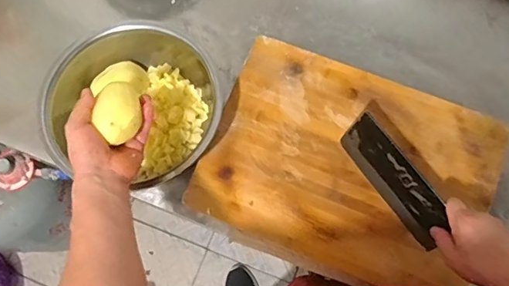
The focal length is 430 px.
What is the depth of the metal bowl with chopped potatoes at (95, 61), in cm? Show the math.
Endpoints: (39, 104), (221, 104)
True size ≈ 28.3 cm
Apparent size = 221 − 39 = 182 px
Depth = focal length × true size / apparent size = 430 × 28.3 / 182 = 66.9 cm
